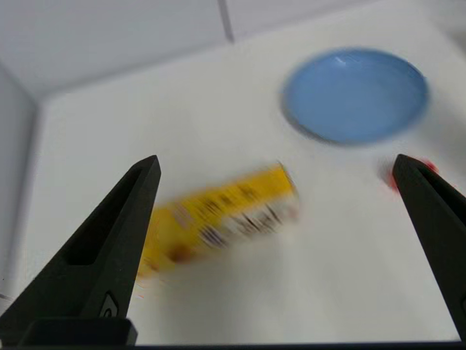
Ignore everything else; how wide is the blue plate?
approx. 19.8 cm
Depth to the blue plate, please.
approx. 46.9 cm
